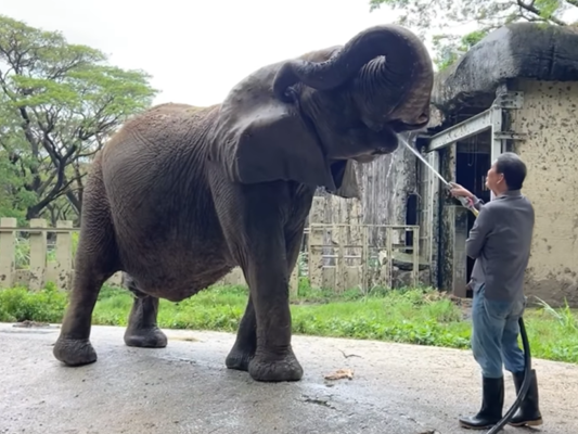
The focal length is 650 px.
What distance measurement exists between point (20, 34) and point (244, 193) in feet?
83.1

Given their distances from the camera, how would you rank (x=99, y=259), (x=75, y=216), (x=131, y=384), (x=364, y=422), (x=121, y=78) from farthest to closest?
(x=75, y=216) > (x=121, y=78) > (x=99, y=259) > (x=131, y=384) > (x=364, y=422)

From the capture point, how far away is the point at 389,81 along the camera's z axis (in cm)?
353

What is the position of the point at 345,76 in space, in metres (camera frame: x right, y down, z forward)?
(0.33, -0.81, 3.73)

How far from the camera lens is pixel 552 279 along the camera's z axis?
1172 cm

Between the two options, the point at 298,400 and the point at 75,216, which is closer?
the point at 298,400

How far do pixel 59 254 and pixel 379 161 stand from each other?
843 centimetres

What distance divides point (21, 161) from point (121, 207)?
2469 cm

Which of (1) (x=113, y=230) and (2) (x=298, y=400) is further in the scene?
(1) (x=113, y=230)

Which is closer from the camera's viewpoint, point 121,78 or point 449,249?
point 449,249

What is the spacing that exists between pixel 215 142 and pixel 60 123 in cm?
2509

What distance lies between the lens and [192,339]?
6715 millimetres

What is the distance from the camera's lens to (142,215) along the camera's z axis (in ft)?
15.9

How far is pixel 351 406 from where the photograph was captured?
375cm

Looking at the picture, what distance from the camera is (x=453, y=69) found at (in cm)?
1313

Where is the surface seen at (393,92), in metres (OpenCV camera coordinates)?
(0.57, -0.69, 3.55)

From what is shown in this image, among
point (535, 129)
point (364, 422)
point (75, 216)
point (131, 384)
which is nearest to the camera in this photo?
point (364, 422)

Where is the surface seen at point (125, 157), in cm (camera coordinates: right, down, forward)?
(-127, -46, 505)

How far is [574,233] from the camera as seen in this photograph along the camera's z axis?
1175cm

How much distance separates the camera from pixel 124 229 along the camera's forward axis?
16.4 feet

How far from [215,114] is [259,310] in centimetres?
148

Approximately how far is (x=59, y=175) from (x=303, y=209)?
2537 cm

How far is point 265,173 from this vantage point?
4.03m
